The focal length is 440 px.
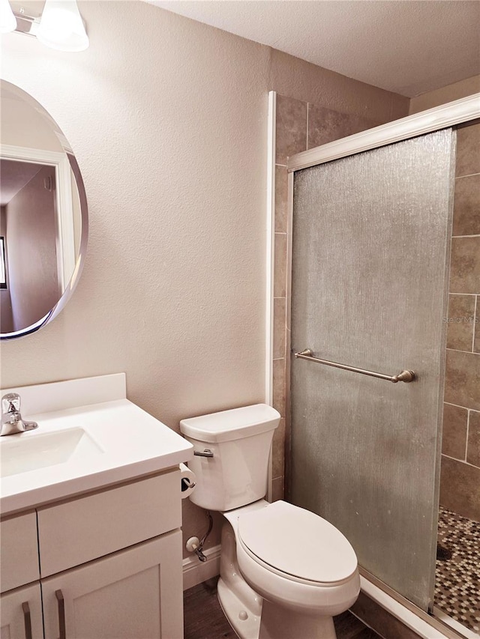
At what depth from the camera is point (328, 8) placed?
160 centimetres

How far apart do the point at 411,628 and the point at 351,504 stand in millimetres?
443

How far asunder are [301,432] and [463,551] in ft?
3.05

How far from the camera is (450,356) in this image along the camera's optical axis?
2238 mm

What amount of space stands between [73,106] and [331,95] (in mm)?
1246

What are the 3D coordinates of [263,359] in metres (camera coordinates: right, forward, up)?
(0.11, 2.03, -0.18)

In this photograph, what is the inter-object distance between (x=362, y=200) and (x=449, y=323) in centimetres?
97

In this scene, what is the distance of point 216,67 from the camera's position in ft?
5.73

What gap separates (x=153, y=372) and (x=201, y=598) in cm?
96

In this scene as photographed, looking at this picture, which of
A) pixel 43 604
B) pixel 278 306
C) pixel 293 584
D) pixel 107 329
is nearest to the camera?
pixel 43 604

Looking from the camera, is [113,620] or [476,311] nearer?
[113,620]

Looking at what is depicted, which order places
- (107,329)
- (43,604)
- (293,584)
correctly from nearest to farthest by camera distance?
(43,604)
(293,584)
(107,329)

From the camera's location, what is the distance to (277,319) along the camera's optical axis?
6.64 feet

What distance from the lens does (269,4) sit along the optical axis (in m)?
1.57

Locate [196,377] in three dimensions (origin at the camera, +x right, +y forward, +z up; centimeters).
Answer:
(-18, 182, -24)

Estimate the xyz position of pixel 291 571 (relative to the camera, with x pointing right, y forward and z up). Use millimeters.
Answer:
(152, 1292, -745)

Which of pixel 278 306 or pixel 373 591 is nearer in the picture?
pixel 373 591

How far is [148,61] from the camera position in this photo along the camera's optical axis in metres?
1.59

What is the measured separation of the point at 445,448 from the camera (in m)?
2.30

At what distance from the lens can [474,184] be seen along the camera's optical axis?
2.11 meters

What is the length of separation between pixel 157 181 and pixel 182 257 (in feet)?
0.98

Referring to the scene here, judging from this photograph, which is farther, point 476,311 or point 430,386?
point 476,311

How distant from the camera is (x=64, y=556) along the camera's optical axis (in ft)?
3.42
